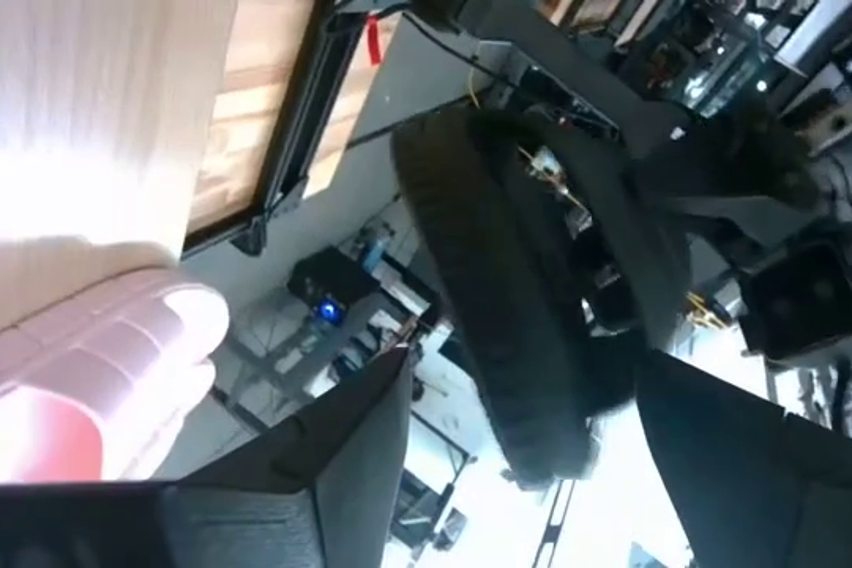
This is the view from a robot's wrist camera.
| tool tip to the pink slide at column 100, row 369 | 23 cm |
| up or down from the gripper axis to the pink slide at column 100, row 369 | down |
